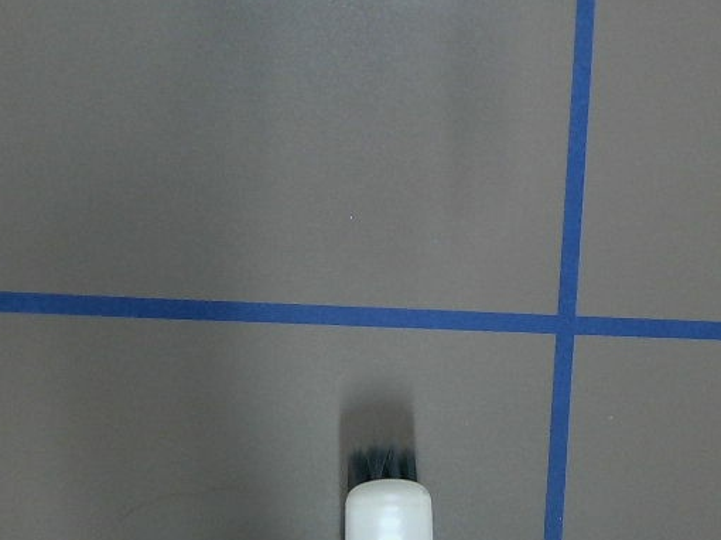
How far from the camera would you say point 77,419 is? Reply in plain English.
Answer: 326mm or so.
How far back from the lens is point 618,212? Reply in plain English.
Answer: Maybe 339mm.
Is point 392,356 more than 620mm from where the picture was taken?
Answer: No.
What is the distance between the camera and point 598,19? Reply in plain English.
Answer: 335mm, roughly.
